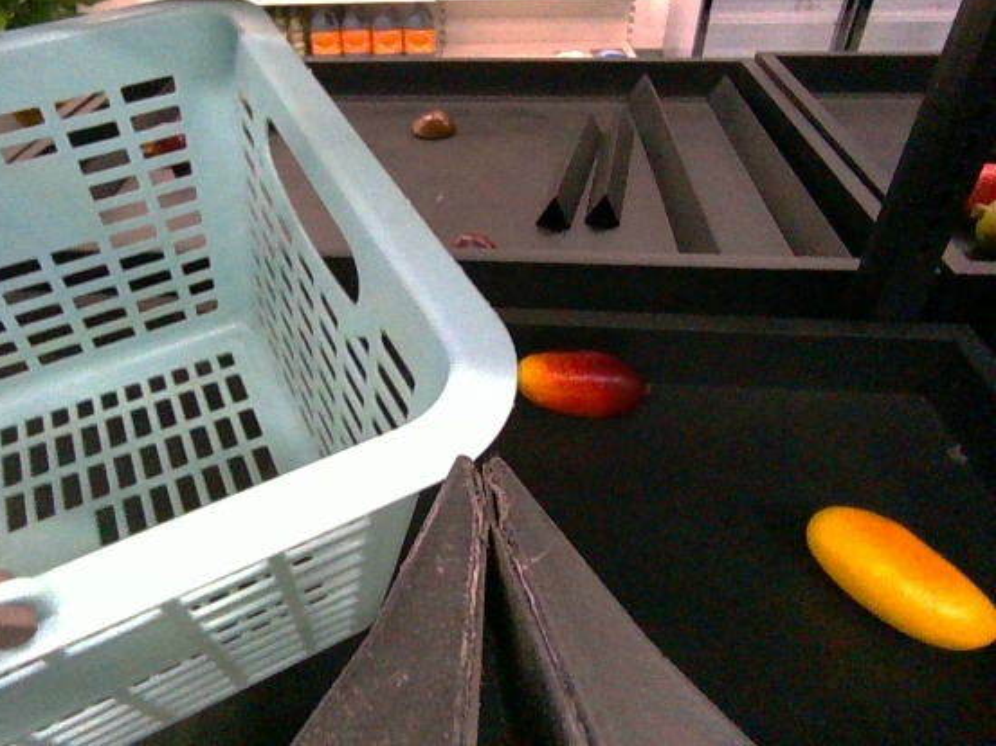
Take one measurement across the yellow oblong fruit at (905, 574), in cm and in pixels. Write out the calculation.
Actual size ≈ 6.1 cm
Endpoints: (875, 613), (928, 547)
Size in pixels = √((928 − 875)² + (613 − 547)²) = 85 px
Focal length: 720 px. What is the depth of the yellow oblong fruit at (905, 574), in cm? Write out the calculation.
Depth = focal length × actual size / size in pixels = 720 × 6.1 / 85 = 51.7 cm
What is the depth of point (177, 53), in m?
0.335
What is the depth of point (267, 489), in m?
0.159
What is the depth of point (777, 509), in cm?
60.2
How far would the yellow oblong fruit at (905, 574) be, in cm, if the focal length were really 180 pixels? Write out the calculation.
Depth = focal length × actual size / size in pixels = 180 × 6.1 / 85 = 12.9 cm
